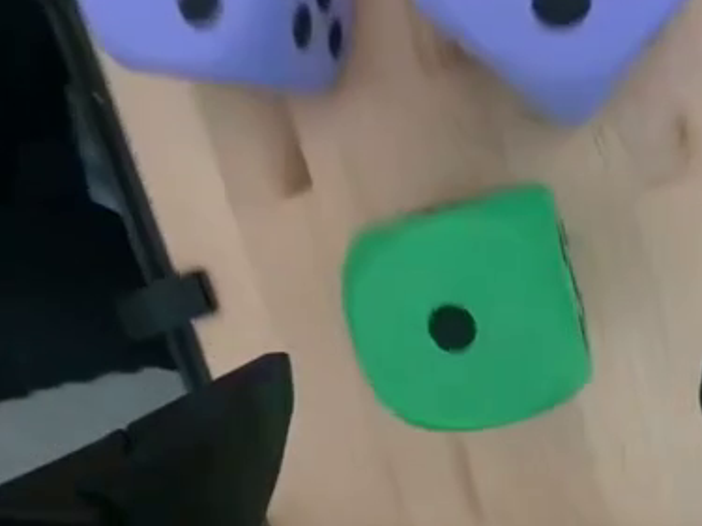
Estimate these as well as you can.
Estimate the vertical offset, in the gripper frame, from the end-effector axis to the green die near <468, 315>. 2.9 cm down
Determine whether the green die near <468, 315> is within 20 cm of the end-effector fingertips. yes
